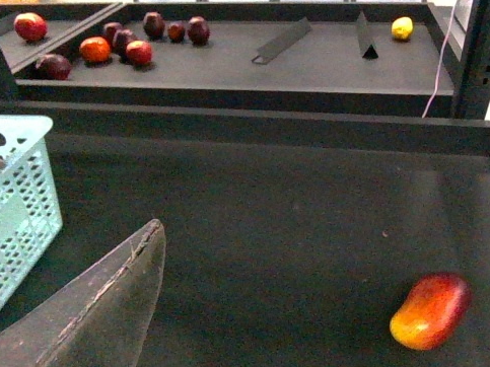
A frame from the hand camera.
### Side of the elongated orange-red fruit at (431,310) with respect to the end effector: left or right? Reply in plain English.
In this image, the elongated orange-red fruit at (431,310) sits on the gripper's right.

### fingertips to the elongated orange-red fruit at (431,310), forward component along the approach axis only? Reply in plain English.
The forward offset of the elongated orange-red fruit at (431,310) from the gripper's fingertips along the gripper's pointing direction is 0.228 meters.

